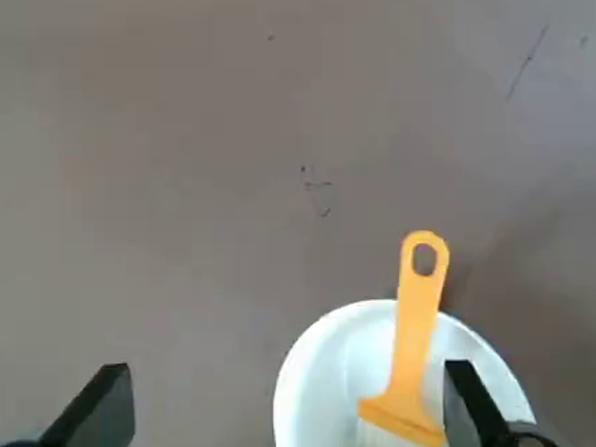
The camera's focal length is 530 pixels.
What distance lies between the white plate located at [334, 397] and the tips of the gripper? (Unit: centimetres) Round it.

13 cm.

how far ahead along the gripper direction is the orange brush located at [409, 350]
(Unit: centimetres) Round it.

8 cm.

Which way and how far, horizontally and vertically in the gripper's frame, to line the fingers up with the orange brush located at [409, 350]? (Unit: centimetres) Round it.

5 cm right, 3 cm down.

